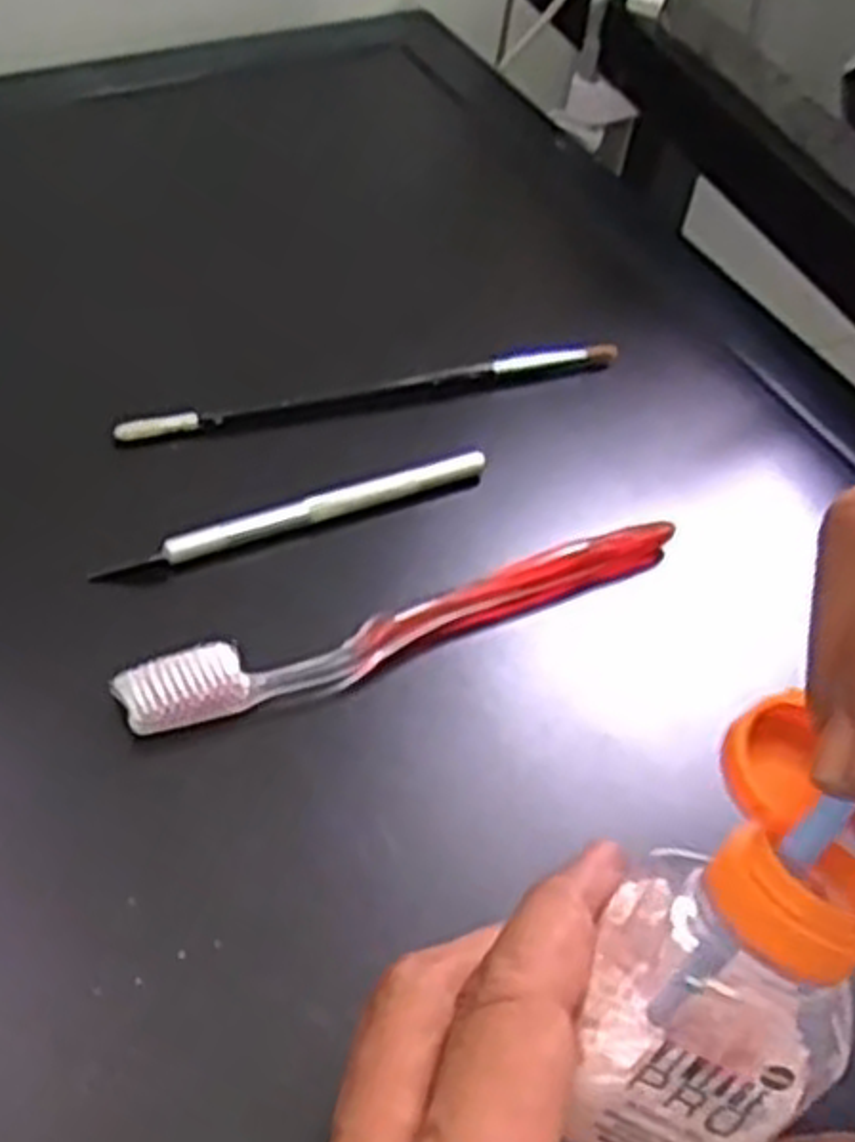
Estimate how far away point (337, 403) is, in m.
0.465
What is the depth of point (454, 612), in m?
0.391
